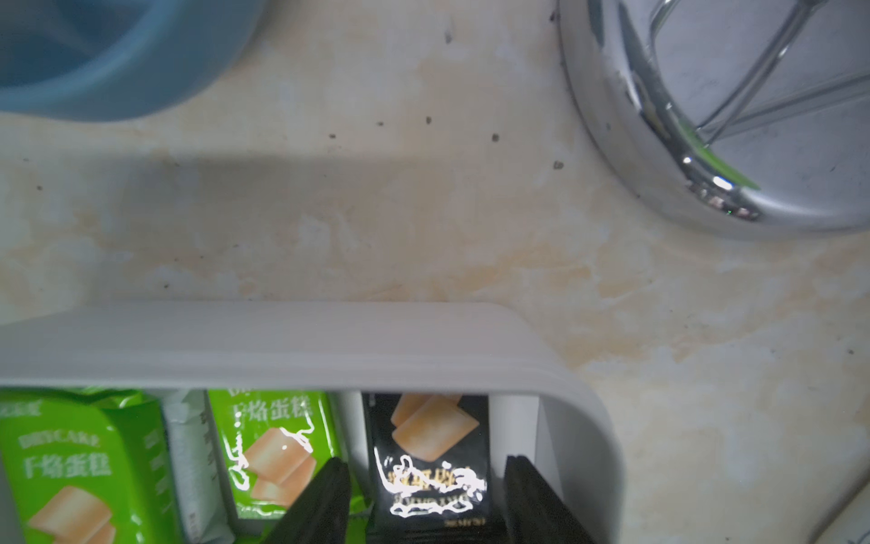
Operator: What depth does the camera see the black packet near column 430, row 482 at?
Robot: 11.0 cm
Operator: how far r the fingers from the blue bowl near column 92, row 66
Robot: 12.0 cm
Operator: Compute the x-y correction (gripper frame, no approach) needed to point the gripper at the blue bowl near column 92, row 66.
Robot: 7.0 cm to the left, then 9.7 cm up
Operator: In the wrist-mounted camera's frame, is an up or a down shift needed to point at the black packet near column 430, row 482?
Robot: Down
